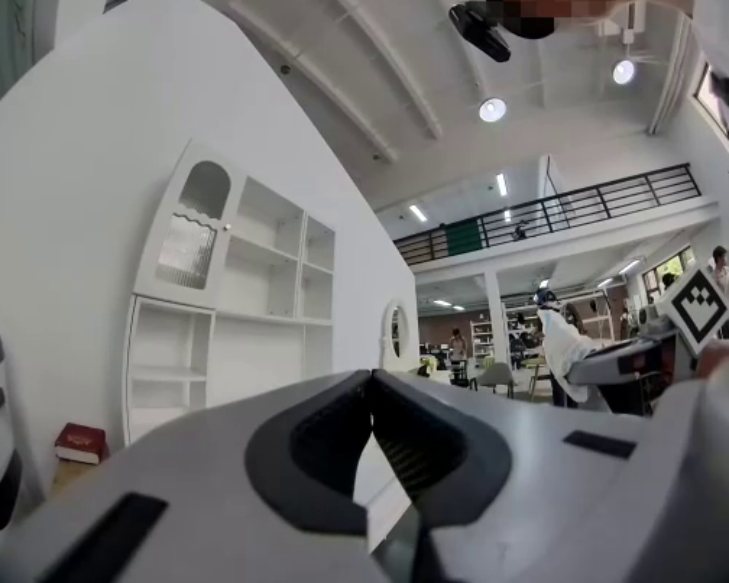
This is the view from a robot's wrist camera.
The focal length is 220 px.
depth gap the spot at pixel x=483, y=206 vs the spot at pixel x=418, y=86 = 172 cm.
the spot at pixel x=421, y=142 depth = 502 cm.
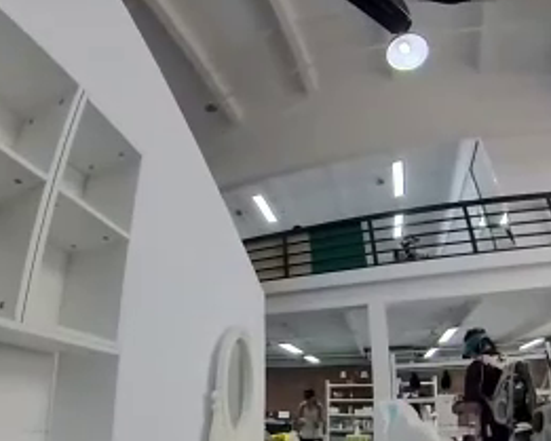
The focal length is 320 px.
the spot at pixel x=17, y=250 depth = 50 cm.
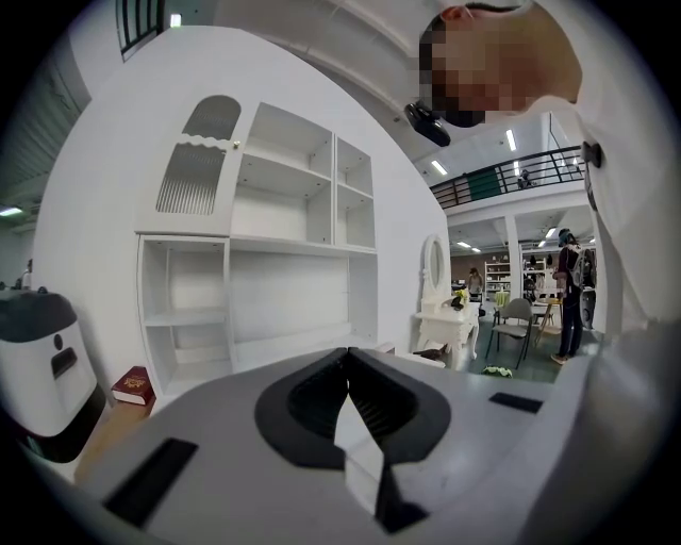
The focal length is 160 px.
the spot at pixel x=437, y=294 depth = 173 cm.
